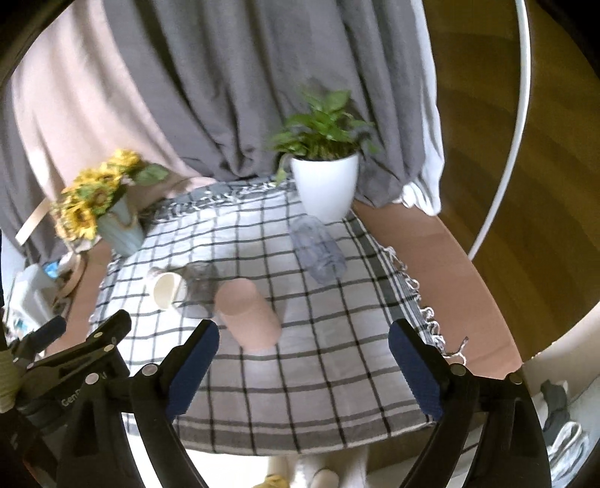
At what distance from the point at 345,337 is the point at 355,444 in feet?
0.53

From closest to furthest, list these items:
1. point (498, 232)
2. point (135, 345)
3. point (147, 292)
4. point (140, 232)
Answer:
point (498, 232)
point (135, 345)
point (147, 292)
point (140, 232)

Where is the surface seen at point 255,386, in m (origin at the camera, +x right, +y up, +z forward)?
(-0.065, -0.186, 0.281)

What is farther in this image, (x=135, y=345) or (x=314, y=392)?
(x=135, y=345)

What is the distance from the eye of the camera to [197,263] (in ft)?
1.51

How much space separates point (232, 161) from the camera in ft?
1.84

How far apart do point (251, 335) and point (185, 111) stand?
50.2 centimetres

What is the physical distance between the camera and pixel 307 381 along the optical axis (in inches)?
11.06

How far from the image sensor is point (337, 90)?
1.257 ft

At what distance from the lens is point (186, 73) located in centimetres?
34.3

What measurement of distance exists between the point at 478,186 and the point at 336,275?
1.063ft

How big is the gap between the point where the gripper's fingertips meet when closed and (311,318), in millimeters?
230

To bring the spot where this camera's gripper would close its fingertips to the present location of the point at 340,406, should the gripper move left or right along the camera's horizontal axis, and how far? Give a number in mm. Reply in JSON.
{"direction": "right", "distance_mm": 50}

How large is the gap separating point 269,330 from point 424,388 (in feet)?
0.84

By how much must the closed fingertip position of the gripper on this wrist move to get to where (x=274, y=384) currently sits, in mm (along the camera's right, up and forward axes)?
(-39, -144, 153)

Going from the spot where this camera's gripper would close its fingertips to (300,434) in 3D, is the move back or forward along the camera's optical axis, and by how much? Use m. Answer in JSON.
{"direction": "forward", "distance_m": 0.100}

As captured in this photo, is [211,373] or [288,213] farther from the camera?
[288,213]

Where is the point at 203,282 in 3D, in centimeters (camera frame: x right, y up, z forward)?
(-19.2, -5.4, 41.8)

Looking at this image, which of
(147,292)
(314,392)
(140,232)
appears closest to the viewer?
(314,392)

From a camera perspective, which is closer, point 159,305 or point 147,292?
point 159,305

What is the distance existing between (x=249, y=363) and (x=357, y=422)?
6.92 inches

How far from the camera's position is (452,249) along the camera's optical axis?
0.41 m

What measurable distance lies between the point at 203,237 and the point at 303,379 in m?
0.40

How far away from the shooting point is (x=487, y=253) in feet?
1.08

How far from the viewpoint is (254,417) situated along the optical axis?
249 mm

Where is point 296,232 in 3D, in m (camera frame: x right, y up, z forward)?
(-0.010, 0.041, 0.417)

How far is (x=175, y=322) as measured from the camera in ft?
1.19
